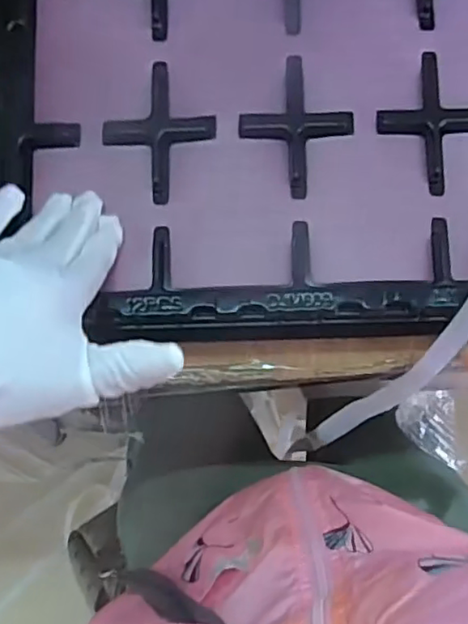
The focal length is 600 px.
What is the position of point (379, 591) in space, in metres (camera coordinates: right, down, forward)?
(0.071, 0.137, 0.274)

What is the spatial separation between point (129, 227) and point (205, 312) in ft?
0.228

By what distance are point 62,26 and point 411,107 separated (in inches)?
8.68

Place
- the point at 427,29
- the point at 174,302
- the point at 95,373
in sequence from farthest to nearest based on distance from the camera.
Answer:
the point at 427,29
the point at 174,302
the point at 95,373

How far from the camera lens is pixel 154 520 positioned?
0.547m

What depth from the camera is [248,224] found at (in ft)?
1.204

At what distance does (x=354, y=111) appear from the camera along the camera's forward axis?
1.231 ft

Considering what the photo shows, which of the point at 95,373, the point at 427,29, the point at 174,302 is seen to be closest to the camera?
the point at 95,373

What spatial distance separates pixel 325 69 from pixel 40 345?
24.0 centimetres

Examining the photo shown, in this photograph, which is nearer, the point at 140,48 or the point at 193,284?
the point at 193,284

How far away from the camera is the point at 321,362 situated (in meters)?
0.384

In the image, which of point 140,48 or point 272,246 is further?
point 140,48

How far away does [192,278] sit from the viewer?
1.176ft

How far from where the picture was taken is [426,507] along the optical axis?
0.508 metres

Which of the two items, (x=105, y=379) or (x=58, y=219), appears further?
(x=58, y=219)

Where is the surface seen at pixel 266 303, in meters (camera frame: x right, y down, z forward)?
(0.019, -0.002, 0.341)

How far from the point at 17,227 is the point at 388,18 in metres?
0.257

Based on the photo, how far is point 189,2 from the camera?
40.2 centimetres

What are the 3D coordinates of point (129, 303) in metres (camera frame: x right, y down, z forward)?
(-0.058, -0.002, 0.347)

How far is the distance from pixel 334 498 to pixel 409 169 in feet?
0.737

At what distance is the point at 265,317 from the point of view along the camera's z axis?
0.346m

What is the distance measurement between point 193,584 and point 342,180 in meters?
0.286

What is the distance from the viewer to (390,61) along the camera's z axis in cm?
38.4
